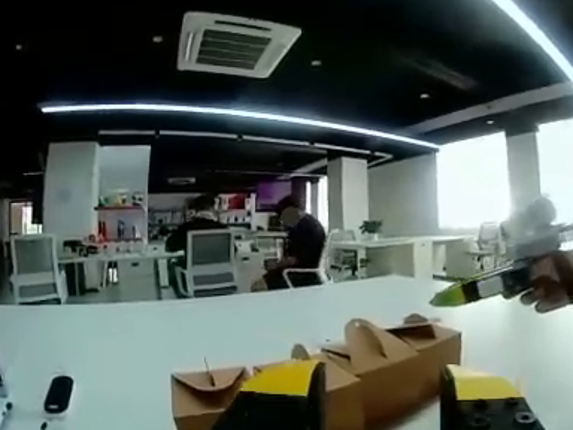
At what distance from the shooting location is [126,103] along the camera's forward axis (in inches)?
140.44

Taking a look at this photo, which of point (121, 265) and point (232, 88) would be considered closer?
point (121, 265)

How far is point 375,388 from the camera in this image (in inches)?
12.43

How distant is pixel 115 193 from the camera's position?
361.8 centimetres

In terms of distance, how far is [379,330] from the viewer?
0.382 metres

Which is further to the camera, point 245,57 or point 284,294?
point 245,57

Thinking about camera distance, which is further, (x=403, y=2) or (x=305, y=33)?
(x=305, y=33)

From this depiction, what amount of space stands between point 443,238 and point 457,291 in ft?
14.313

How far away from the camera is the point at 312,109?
14.011 ft

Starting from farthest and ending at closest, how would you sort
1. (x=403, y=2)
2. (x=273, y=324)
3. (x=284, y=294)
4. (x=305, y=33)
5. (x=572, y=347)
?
1. (x=305, y=33)
2. (x=403, y=2)
3. (x=284, y=294)
4. (x=273, y=324)
5. (x=572, y=347)

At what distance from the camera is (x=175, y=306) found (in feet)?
3.257

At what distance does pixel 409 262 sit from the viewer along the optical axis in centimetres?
417.6

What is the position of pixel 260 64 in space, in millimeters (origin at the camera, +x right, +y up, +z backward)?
(-309, 1357, -2673)

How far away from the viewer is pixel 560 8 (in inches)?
54.06

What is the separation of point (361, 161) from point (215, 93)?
325.3 centimetres

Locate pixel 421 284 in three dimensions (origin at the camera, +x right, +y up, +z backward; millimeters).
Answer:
(533, -283, -1158)

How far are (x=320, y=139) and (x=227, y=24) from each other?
351.7cm

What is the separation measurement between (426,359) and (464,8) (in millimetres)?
2688

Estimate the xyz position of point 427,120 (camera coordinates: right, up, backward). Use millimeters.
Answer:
(2148, 1525, -4437)

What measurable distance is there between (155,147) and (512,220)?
6065 millimetres

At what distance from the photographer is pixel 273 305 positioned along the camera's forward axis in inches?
39.64

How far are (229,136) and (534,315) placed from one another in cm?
518.7

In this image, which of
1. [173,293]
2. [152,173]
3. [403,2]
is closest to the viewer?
[403,2]
